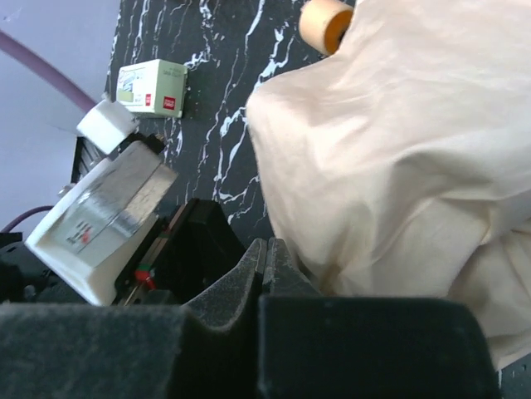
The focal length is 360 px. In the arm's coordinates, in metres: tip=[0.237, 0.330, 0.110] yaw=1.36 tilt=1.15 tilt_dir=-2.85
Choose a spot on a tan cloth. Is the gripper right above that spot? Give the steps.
Tan cloth: pixel (447, 130)
Going straight down, the gripper lands at: (389, 238)
Gap right in the picture ≈ 0.081 m
Gap up in the picture ≈ 0.031 m
Picture right, in the arm's axes = (cos(yaw), sin(yaw)) = (cos(1.36), sin(1.36)) = (0.209, 0.978)
Picture up, in the arm's axes = (-sin(yaw), cos(yaw)) = (-0.978, 0.209)
Move = gap right × picture right + gap up × picture up = 0.081 × (0.209, 0.978) + 0.031 × (-0.978, 0.209) = (-0.013, 0.086) m
Target = tip + move = (0.237, 0.330) + (-0.013, 0.086) = (0.224, 0.416) m
Length of the move = √((-0.013)² + 0.086²) = 0.087 m
Lined up (within 0.02 m)? 0.087 ≥ 0.02, so no
